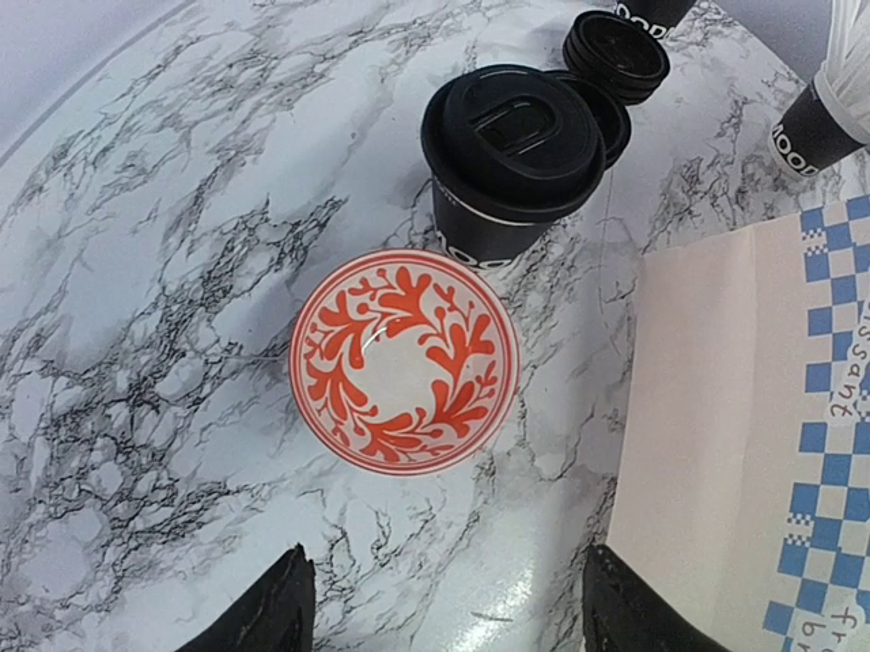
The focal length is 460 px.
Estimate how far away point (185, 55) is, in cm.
32.7
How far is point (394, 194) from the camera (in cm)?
30.7
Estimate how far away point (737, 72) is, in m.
0.39
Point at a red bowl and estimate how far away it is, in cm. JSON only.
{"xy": [404, 360], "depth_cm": 26.9}
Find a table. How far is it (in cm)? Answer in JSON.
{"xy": [136, 272], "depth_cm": 27.9}
